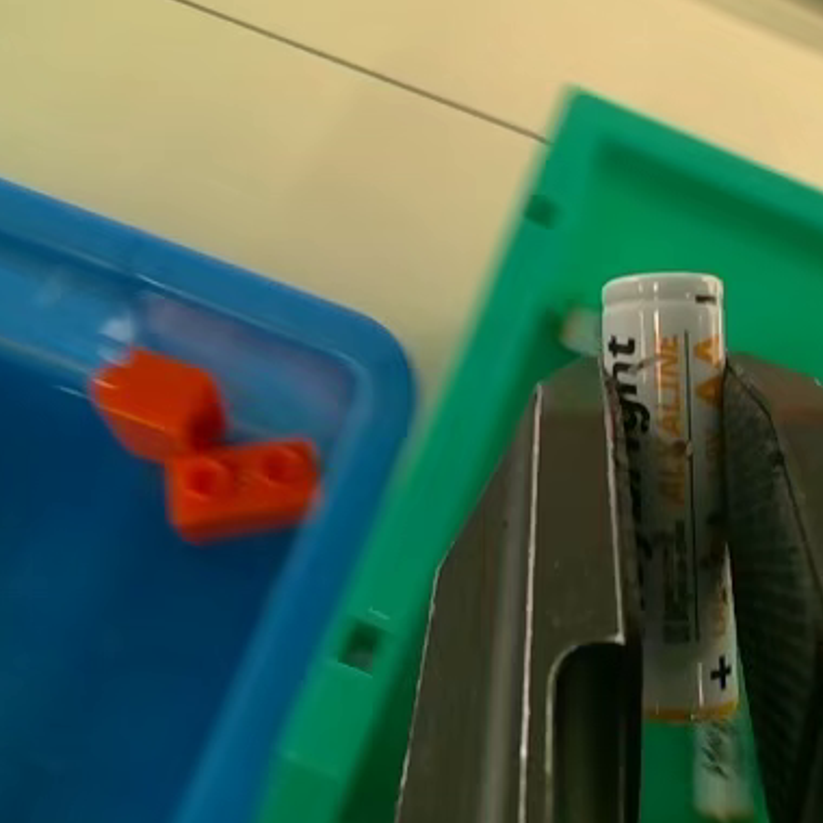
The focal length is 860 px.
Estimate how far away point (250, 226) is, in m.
0.225
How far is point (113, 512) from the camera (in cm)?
19.8
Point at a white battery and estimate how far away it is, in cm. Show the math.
Pixel: (670, 442)
Opposite edges: (660, 273), (676, 719)
Apparent size = √((676 − 660)² + (719 − 273)²) = 446 px
True size ≈ 4.6 cm
Distance = focal length × true size / apparent size = 860 × 4.6 / 446 = 8.9 cm
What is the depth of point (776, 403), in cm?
7.7
